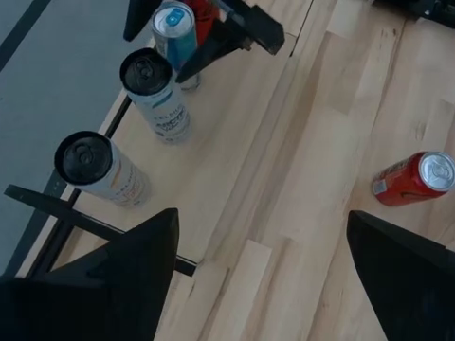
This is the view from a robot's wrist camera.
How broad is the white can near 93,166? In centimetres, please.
5.1 centimetres

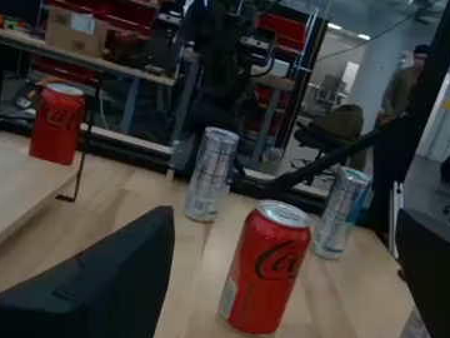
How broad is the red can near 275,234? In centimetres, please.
6.1 centimetres

